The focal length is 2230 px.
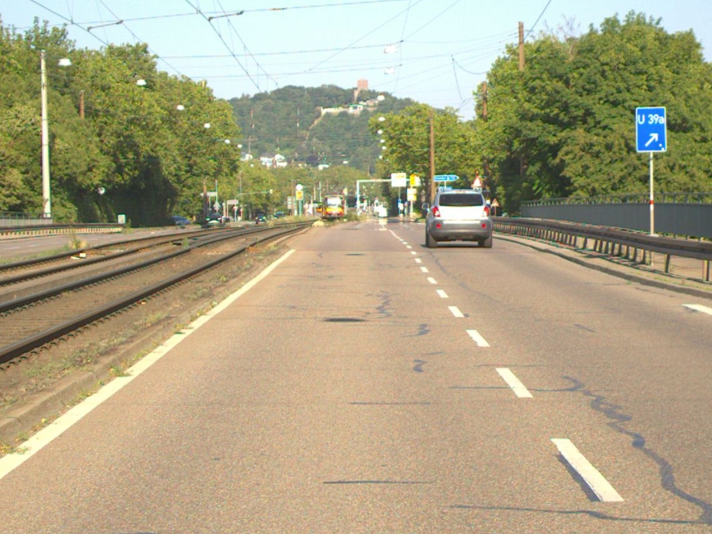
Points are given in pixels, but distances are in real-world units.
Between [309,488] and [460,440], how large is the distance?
8.62ft

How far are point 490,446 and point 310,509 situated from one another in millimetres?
2988

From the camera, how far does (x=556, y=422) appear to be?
15377 millimetres

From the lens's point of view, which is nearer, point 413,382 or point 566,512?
point 566,512

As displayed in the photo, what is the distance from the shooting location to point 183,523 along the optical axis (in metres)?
10.5

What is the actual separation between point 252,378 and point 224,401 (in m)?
2.12

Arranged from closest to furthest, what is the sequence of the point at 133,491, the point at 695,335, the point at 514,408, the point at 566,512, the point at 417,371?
the point at 566,512 < the point at 133,491 < the point at 514,408 < the point at 417,371 < the point at 695,335

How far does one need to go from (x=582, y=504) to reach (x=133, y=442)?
12.5 ft

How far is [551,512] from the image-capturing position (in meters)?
11.0

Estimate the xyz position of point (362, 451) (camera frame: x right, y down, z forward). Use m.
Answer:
(0.04, 1.12, 13.65)

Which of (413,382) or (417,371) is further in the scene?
(417,371)

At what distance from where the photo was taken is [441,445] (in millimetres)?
14015

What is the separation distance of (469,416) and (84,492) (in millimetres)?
4778

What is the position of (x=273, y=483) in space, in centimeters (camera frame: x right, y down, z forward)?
(-45, 117, 1211)

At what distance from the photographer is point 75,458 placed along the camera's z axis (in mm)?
13230

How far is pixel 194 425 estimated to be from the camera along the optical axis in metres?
15.1

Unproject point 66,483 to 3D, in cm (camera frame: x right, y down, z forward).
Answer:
(-156, 116, 1205)

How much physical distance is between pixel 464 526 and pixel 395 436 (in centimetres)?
389

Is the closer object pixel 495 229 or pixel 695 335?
pixel 695 335

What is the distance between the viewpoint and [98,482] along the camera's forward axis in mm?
12065

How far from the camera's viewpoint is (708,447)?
13.8m

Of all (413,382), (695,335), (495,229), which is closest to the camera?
(413,382)

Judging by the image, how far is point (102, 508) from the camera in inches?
433
